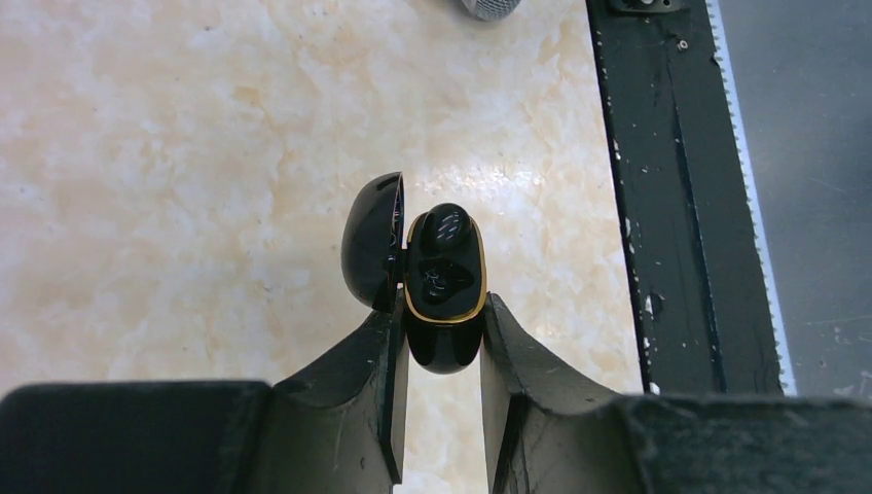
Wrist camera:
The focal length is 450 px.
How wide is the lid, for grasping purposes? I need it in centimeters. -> 1.6
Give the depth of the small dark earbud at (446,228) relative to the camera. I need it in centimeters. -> 13.0
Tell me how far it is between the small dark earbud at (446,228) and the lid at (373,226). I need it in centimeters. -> 2.2
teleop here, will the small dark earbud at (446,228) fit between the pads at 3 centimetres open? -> Yes
